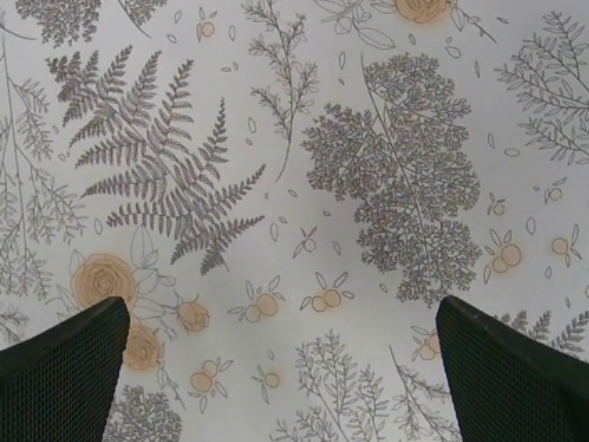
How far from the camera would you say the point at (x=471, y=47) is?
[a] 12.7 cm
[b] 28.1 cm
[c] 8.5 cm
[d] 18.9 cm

b

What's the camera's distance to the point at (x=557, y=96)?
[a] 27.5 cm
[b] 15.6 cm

a

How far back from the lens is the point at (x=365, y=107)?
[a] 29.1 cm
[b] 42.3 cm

a

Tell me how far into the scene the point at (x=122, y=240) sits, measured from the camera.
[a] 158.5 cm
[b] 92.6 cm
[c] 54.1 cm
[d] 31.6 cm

d

